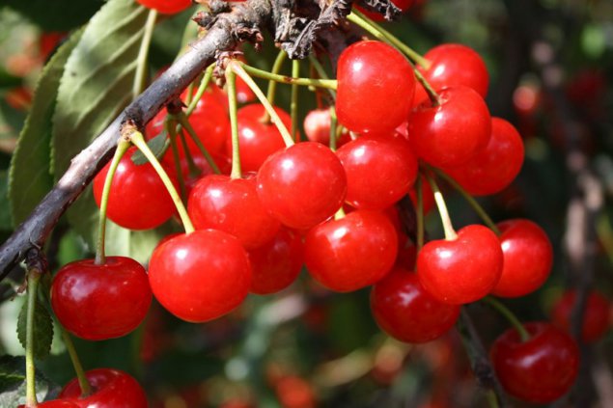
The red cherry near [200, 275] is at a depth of 228 mm.
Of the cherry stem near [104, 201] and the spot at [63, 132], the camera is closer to the cherry stem near [104, 201].
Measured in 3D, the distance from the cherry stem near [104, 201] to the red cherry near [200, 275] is 26 mm.
